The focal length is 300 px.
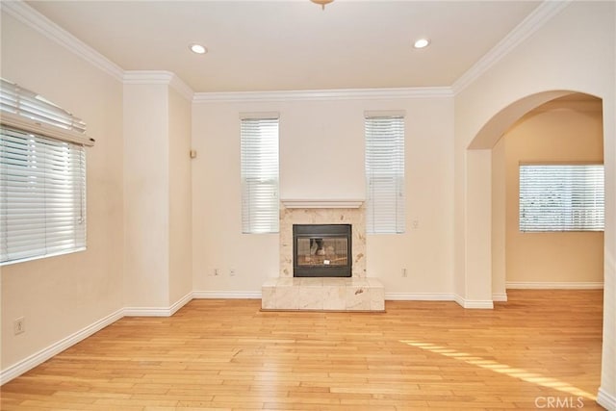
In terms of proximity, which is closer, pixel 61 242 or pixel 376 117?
pixel 61 242

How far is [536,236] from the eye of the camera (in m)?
4.70

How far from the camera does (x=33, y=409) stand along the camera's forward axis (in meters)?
1.98

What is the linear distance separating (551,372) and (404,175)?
8.45 ft

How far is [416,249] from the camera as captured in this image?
4176 mm

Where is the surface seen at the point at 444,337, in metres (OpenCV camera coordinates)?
(1.36, 1.31, 3.00)

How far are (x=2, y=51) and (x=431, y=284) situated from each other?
4951 millimetres

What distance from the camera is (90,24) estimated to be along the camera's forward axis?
2.59 meters

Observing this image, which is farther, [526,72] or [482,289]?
[482,289]

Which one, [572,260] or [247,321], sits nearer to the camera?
[247,321]

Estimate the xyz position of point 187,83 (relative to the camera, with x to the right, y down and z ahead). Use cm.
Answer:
(-156, -158, 388)

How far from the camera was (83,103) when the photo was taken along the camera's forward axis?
2986mm

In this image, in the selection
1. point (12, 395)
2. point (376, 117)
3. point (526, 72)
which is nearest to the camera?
point (12, 395)

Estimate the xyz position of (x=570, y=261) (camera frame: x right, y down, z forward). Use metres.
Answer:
(4.06, 0.86, 4.66)

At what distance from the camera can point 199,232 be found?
169 inches

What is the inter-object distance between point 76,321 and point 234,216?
2.06 meters

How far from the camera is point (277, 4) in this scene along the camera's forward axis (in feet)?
7.62

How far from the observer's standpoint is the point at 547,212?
4.73m

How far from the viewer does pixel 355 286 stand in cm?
382

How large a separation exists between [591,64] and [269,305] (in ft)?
12.1

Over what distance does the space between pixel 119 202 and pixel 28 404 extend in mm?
2040

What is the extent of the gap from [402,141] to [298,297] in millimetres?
2545

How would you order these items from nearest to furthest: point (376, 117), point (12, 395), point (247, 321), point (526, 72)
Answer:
point (12, 395), point (526, 72), point (247, 321), point (376, 117)
